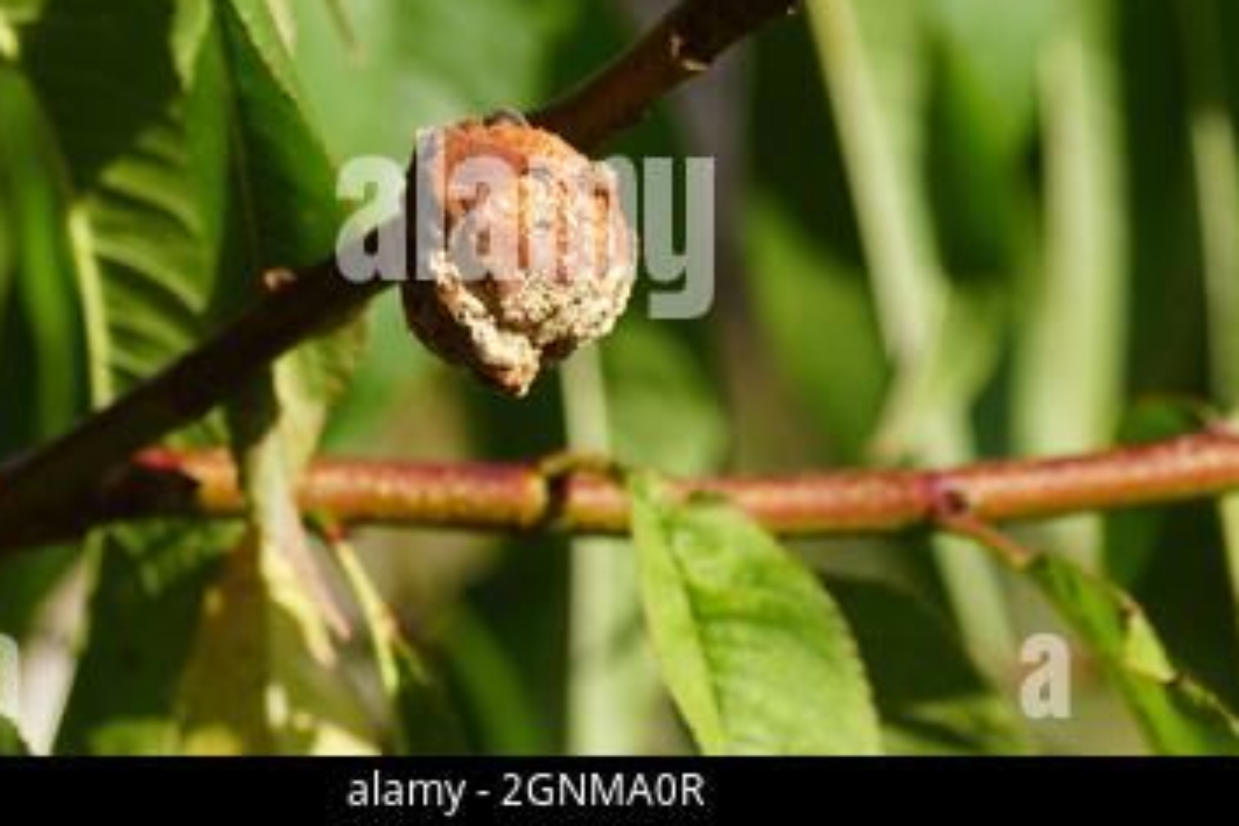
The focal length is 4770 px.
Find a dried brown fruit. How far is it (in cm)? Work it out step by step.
Pixel: (512, 250)
Edge pixels: (491, 120), (530, 386)
Apparent span = √((530 − 491)² + (386 − 120)²) = 269 px
True span ≈ 2.9 cm
Depth = focal length × true span / apparent span = 4770 × 2.9 / 269 = 51.4 cm
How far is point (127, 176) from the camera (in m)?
0.631
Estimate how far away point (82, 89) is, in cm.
62.9
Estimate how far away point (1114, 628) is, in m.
0.617
